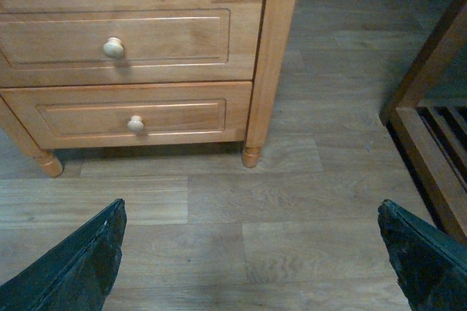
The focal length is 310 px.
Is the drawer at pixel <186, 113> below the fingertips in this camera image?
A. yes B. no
B.
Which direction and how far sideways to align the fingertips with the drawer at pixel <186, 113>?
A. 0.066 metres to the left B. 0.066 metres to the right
A.
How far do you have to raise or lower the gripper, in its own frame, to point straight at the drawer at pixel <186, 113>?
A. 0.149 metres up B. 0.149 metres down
B.
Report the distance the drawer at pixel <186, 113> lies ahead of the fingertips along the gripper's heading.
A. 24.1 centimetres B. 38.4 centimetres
B.
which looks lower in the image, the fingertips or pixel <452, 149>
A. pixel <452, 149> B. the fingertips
B.
